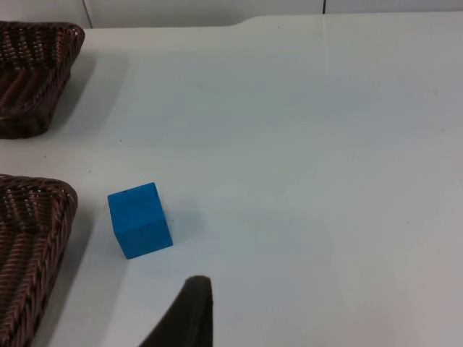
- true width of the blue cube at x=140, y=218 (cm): 5
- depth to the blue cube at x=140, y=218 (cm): 42
